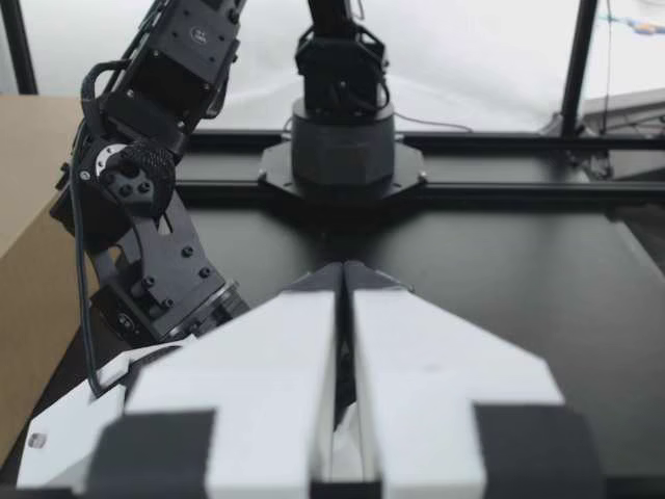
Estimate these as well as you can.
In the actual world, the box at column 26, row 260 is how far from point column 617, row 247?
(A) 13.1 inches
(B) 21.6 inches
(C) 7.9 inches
B
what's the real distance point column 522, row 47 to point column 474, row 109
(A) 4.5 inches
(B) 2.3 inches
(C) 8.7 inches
A
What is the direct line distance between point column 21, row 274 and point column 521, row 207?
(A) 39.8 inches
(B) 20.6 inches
B
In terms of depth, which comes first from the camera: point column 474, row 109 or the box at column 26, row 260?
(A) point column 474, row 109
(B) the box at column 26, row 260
B
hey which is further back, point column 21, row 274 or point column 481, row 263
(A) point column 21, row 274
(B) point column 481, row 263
B
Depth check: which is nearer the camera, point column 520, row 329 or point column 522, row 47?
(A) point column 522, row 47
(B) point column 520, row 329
B
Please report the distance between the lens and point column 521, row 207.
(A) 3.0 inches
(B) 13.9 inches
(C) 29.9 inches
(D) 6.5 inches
C
